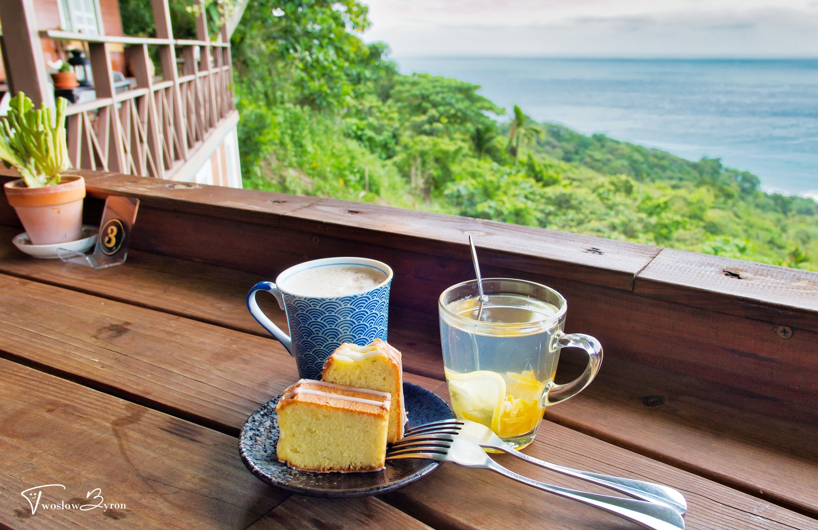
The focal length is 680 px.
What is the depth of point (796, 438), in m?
0.49
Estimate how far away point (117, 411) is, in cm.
51.7
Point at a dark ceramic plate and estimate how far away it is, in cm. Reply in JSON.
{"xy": [337, 482], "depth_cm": 40.7}
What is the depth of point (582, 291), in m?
0.59
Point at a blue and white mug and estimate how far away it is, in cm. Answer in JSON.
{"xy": [325, 315], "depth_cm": 49.1}
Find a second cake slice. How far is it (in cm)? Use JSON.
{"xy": [371, 376], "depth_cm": 43.4}
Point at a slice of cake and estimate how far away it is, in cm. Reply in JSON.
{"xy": [332, 427], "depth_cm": 41.4}
